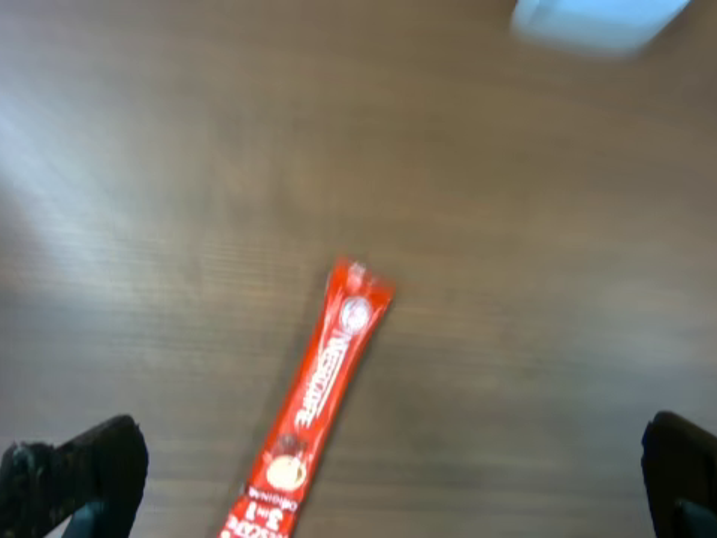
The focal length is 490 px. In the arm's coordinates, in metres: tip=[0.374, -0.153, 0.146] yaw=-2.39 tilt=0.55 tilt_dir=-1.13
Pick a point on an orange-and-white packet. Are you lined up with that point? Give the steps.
Orange-and-white packet: pixel (265, 510)
Where the gripper would land: (340, 357)
Gap right in the image: about -0.036 m
Gap up in the image: about -0.073 m
Image right, in the arm's axes = (cos(yaw), sin(yaw)) = (cos(-2.39), sin(-2.39)) = (-0.731, -0.683)
Image up, in the arm's axes = (-sin(yaw), cos(yaw)) = (0.683, -0.731)
Move = gap right * image right + gap up * image up = -0.036 * (-0.731, -0.683) + (-0.073) * (0.683, -0.731) = (-0.024, 0.078) m
Goal = tip + move = (0.374, -0.153) + (-0.024, 0.078) = (0.350, -0.075) m
Length of the move = sqrt((-0.024)^2 + 0.078^2) = 0.082 m
Lined up (within 0.02 m)? 0.082 >= 0.02, so no
